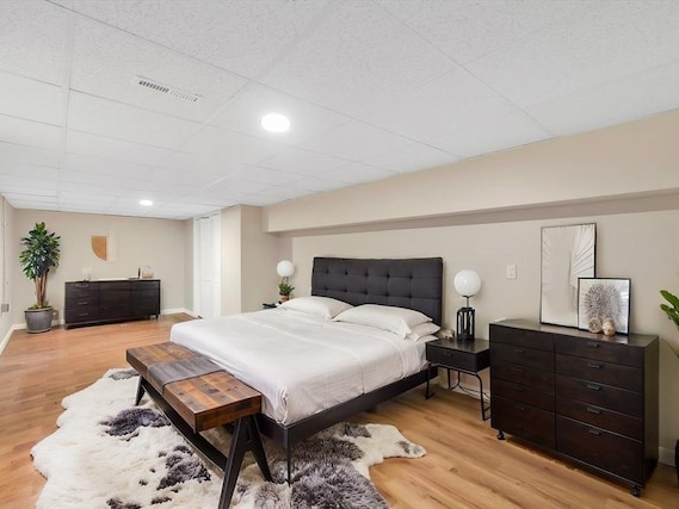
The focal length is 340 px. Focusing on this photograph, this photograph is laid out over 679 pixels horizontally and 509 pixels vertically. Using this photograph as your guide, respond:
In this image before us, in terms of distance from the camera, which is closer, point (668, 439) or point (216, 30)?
point (216, 30)

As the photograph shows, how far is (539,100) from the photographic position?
1.91 meters

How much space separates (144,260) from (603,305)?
26.3ft

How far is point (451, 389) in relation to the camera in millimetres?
3494

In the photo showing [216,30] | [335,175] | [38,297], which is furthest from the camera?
[38,297]

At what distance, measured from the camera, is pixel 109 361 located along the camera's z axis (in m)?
4.31

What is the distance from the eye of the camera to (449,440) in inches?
101

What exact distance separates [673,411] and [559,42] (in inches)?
97.2

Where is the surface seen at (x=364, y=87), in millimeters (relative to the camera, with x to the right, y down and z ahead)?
(127, -856, 1747)

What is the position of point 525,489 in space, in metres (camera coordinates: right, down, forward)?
(1.10, 1.39, 2.04)

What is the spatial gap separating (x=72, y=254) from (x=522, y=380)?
7895 mm

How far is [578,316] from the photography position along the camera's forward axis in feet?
8.62

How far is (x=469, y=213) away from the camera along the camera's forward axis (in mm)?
3307

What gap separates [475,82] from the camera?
171cm

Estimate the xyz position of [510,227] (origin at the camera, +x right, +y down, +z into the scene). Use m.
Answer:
(1.53, -0.25, 3.10)

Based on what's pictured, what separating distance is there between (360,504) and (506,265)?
2270 mm

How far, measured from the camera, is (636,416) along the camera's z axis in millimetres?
1994

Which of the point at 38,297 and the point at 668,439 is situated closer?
the point at 668,439

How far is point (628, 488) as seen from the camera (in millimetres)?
2042

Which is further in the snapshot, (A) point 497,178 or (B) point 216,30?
(A) point 497,178

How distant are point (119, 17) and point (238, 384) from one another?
200cm

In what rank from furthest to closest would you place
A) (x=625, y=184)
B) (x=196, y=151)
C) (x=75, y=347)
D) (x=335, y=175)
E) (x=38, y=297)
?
(x=38, y=297), (x=75, y=347), (x=335, y=175), (x=196, y=151), (x=625, y=184)

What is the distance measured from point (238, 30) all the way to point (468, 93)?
3.92ft
